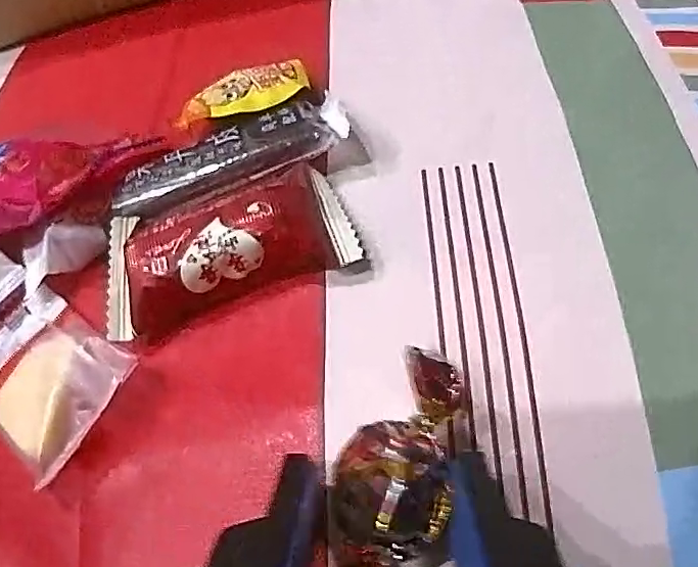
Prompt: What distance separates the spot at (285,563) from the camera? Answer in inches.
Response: 3.5in

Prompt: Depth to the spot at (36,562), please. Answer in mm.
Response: 132mm

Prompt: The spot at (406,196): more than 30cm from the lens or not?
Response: Nope

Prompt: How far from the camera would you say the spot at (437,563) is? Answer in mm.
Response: 119mm

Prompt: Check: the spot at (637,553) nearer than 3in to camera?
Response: Nope

